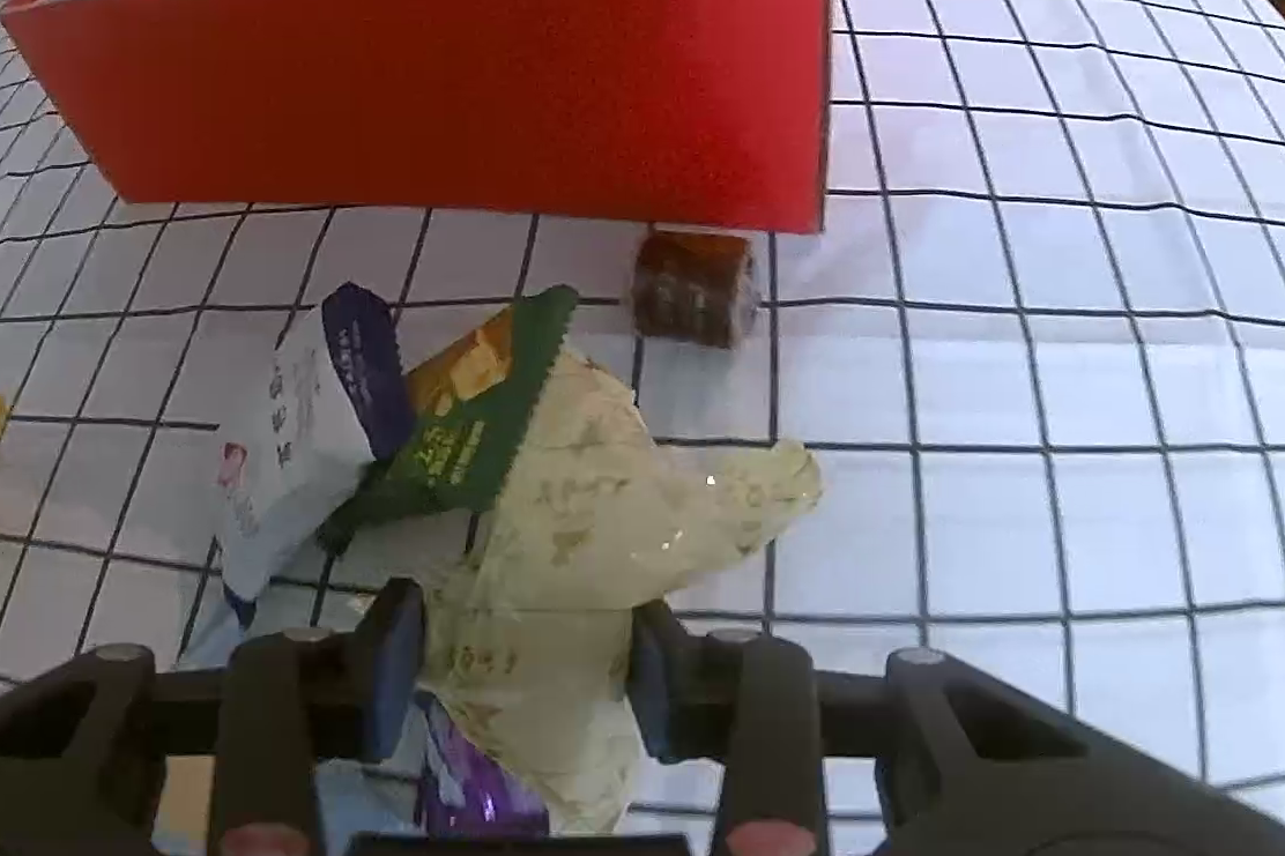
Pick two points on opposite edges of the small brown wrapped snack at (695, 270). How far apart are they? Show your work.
Physical size ≈ 3.1 cm
Edge pixels: (684, 342), (701, 232)
Size in the image = √((701 - 684)² + (342 - 232)²) = 111 px
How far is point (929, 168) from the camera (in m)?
0.26
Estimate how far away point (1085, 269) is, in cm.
22.2
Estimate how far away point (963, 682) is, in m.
0.08
